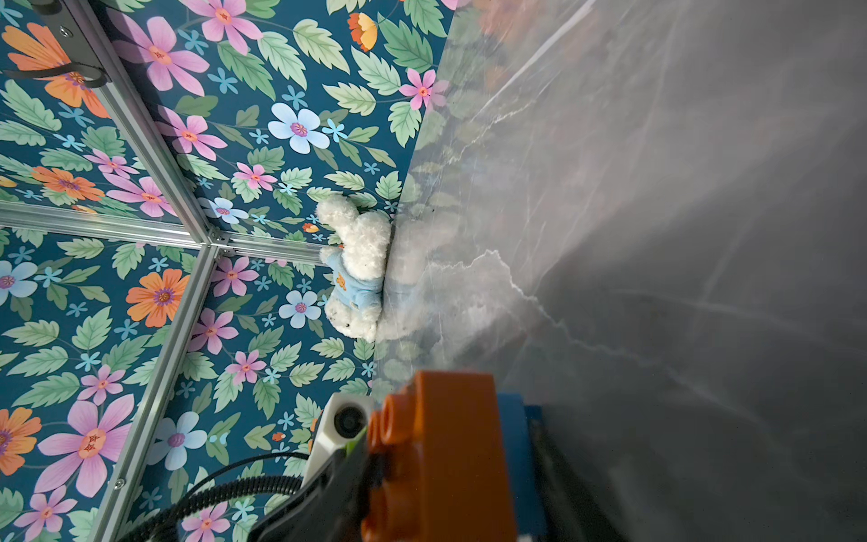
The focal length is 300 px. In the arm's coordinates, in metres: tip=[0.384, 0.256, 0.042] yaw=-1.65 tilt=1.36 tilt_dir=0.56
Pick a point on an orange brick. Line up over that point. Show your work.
Orange brick: pixel (441, 459)
Where the gripper would land: (541, 435)
Error right in the image ~ 0.029 m (measured parallel to the ground, though from here the point appears left of the landing spot)
Error up in the image ~ -0.002 m
Image right, in the arm's axes = (cos(yaw), sin(yaw)) = (cos(-1.65), sin(-1.65)) = (-0.079, -0.997)
Image up, in the arm's axes = (-sin(yaw), cos(yaw)) = (0.997, -0.079)
Move = error right * image right + error up * image up = 0.029 * (-0.079, -0.997) + (-0.002) * (0.997, -0.079) = (-0.004, -0.029) m
Target = tip + move = (0.384, 0.256) + (-0.004, -0.029) = (0.380, 0.227) m
Length of the move = sqrt((-0.004)**2 + (-0.029)**2) = 0.029 m
Lined up before the move (within 0.02 m)? 0.029 >= 0.02, so no
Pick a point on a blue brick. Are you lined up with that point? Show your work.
Blue brick: pixel (517, 445)
Where the gripper would land: (541, 435)
Error right in the image ~ 0.017 m (measured parallel to the ground, though from here the point appears left of the landing spot)
Error up in the image ~ -0.001 m
Image right, in the arm's axes = (cos(yaw), sin(yaw)) = (cos(-1.65), sin(-1.65)) = (-0.079, -0.997)
Image up, in the arm's axes = (-sin(yaw), cos(yaw)) = (0.997, -0.079)
Move = error right * image right + error up * image up = 0.017 * (-0.079, -0.997) + (-0.001) * (0.997, -0.079) = (-0.002, -0.017) m
Target = tip + move = (0.384, 0.256) + (-0.002, -0.017) = (0.382, 0.239) m
Length of the move = sqrt((-0.002)**2 + (-0.017)**2) = 0.017 m
Lined up (within 0.02 m)? 0.017 < 0.02, so yes
